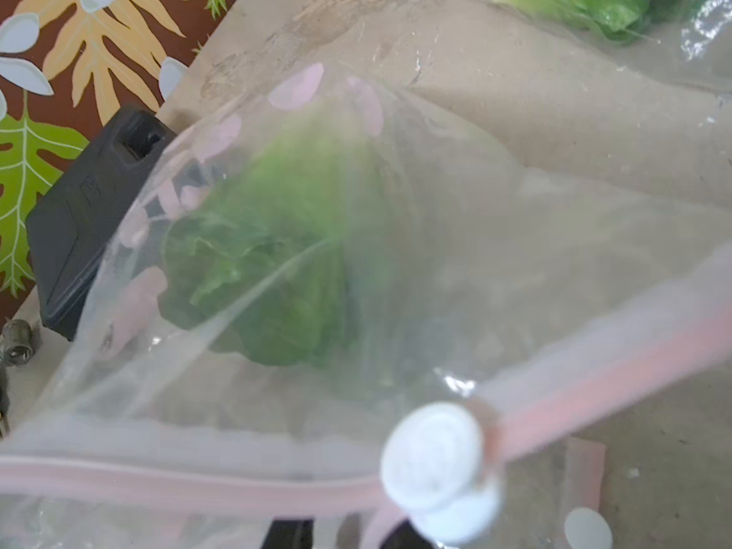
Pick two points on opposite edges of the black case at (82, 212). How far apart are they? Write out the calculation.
True size ≈ 21.9 cm
Opposite edges: (39, 299), (135, 107)
Size in pixels = √((135 - 39)² + (299 - 107)²) = 215 px
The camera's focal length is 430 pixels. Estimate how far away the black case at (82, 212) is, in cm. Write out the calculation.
Distance from the camera = focal length · true size / size in pixels = 430 · 21.9 / 215 = 43.8 cm
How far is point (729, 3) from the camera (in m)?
0.201
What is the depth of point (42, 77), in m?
0.568
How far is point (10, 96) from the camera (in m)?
0.546
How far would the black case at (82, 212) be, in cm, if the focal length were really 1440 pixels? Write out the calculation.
Distance from the camera = focal length · true size / size in pixels = 1440 · 21.9 / 215 = 146.7 cm
